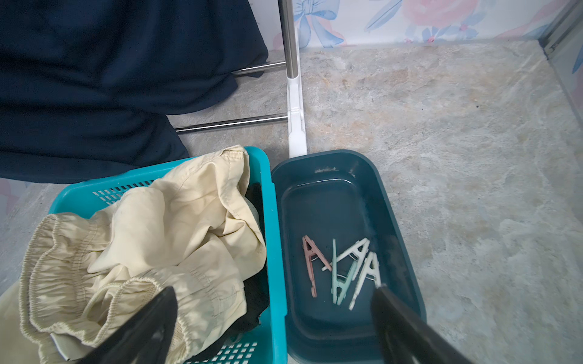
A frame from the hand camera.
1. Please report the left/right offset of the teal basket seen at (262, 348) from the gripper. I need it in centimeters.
Left by 2.2 centimeters.
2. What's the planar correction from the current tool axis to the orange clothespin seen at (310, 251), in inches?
Right by 1.8 inches; down by 5.5 inches.
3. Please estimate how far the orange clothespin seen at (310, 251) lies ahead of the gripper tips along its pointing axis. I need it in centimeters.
17.4 centimeters.
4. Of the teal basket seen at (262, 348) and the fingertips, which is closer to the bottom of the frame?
The teal basket seen at (262, 348).
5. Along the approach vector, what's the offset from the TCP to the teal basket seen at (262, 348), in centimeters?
7.8 centimeters.
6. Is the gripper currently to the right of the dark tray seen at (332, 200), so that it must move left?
No.
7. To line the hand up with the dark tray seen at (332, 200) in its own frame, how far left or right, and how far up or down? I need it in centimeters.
Right by 8.9 centimeters; down by 9.4 centimeters.
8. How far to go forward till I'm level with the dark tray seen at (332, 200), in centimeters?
23.7 centimeters.
